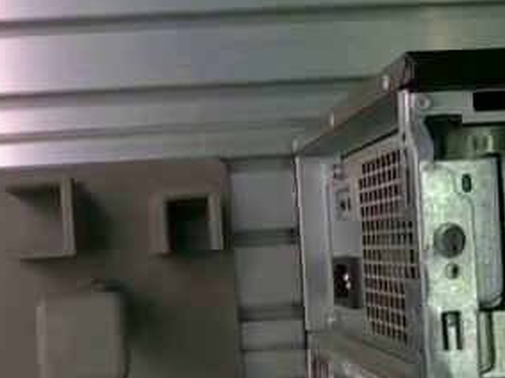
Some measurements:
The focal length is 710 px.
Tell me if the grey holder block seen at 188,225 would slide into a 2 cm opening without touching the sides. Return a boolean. false
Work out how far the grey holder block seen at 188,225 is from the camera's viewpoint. 36.0 cm
